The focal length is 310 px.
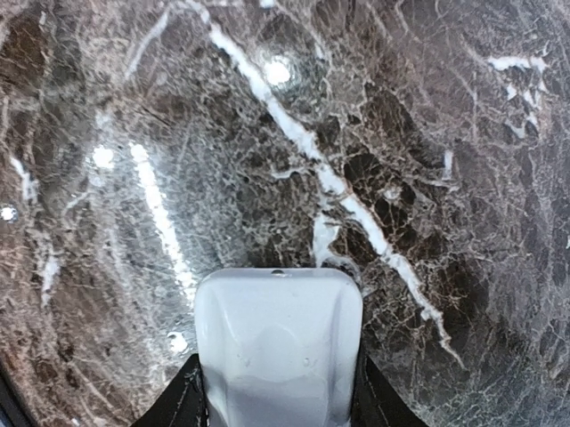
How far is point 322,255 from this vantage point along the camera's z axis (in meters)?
0.10

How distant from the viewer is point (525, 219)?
0.10 metres

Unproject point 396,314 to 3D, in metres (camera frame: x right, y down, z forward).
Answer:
(0.045, 0.038, 0.105)

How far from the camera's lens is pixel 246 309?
0.273ft

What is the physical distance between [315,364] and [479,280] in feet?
0.25

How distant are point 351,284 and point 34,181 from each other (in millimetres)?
142

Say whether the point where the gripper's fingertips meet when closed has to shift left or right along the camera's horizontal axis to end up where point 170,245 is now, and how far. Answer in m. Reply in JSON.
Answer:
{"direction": "left", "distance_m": 0.040}

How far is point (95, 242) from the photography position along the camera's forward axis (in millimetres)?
110

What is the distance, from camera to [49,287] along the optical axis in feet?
0.37

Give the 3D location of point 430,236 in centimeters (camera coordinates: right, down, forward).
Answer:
(5.7, 0.8, 10.3)

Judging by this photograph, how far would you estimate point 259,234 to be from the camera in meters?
0.11

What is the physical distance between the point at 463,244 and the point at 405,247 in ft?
0.08

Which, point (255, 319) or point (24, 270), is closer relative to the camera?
point (255, 319)

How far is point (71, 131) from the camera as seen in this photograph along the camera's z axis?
0.11 m

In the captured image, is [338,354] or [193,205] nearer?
[338,354]

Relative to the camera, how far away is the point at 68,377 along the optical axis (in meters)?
0.12

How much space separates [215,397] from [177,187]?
7.4 centimetres

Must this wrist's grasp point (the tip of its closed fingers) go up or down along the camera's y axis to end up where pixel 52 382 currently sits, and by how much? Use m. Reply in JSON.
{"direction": "down", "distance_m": 0.039}

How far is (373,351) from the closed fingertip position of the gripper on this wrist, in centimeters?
3.9

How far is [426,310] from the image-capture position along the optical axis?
0.342 ft

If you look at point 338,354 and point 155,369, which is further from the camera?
point 155,369

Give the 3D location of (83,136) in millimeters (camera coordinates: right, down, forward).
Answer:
(-81, -33, 108)

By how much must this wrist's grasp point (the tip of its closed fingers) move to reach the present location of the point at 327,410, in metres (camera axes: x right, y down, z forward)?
(0.016, 0.010, -0.011)

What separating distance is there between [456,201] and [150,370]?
0.467ft

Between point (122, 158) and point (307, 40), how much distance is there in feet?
0.28
